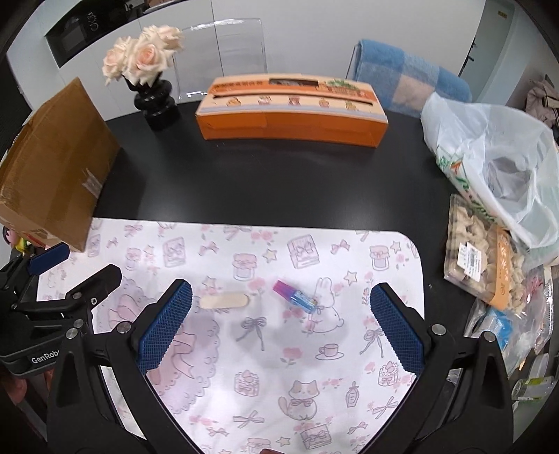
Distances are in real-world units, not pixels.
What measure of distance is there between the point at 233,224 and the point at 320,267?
0.444 feet

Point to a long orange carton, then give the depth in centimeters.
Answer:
(290, 108), 31.7 centimeters

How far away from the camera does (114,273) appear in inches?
4.78

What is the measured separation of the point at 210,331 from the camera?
0.791 feet

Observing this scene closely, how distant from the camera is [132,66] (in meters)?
0.218

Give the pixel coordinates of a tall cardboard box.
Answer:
(52, 168)

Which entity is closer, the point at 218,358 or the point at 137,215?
the point at 218,358

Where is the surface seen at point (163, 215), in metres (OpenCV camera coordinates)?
(-0.188, -0.009, 0.312)

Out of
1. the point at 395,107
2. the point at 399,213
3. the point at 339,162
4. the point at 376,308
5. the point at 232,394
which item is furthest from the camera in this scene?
the point at 395,107

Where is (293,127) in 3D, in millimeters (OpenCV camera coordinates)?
(24, -162, 347)

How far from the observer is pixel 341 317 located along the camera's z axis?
9.77 inches

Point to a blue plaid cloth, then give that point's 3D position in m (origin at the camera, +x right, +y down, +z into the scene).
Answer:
[409,77], at (0.385, -0.428, 0.448)

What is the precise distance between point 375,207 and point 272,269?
18.3 centimetres

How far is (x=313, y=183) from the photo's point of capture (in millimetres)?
333

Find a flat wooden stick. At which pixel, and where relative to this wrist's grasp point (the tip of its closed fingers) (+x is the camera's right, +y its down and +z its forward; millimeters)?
[224, 300], offset (-70, 63, 122)

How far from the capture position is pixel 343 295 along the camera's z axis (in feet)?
0.854

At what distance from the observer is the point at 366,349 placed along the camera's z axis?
22.8cm

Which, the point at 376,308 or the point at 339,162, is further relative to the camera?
the point at 339,162

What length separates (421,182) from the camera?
338 millimetres

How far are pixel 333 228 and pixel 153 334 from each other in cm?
26.7

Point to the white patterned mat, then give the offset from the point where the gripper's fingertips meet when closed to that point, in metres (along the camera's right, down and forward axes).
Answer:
(245, 349), offset (-0.045, 0.124, 0.103)

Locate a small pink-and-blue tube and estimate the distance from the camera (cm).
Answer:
(297,299), 24.3 cm

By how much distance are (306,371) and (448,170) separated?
0.396m
